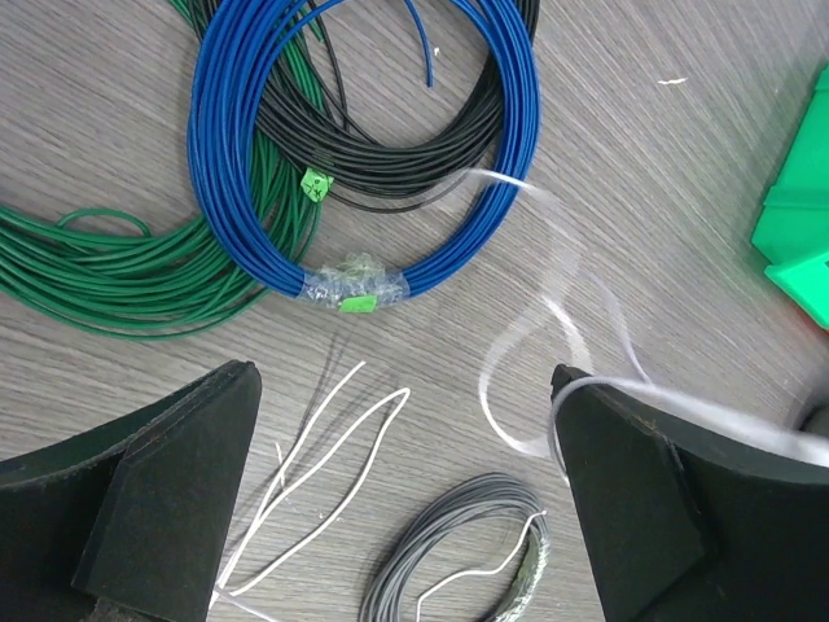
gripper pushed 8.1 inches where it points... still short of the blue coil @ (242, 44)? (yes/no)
no
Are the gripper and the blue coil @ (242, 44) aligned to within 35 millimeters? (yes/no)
no
